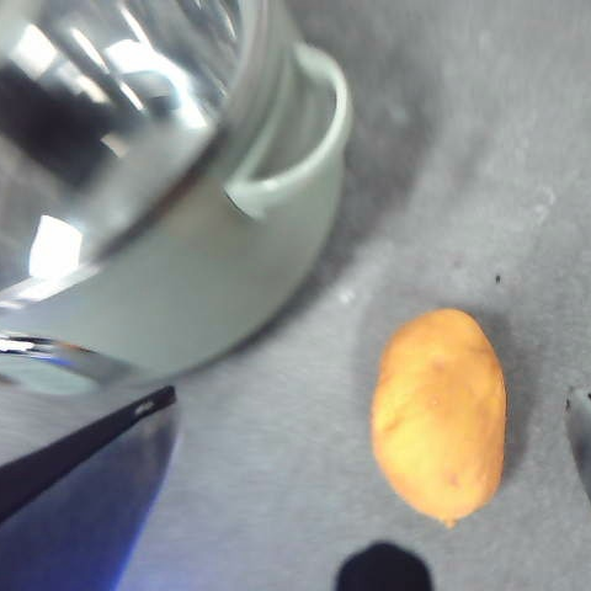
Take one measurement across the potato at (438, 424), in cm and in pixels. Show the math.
Actual size ~ 9.5 cm
Endpoints: (438, 309), (438, 521)
Apparent size = 521 - 309 = 212 px
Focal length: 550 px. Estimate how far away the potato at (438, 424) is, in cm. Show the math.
Depth = focal length * actual size / apparent size = 550 * 9.5 / 212 = 24.6 cm
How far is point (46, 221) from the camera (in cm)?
35.2
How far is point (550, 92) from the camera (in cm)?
34.1
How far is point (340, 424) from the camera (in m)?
0.300
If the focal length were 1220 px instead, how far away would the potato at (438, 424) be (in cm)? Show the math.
Depth = focal length * actual size / apparent size = 1220 * 9.5 / 212 = 54.7 cm
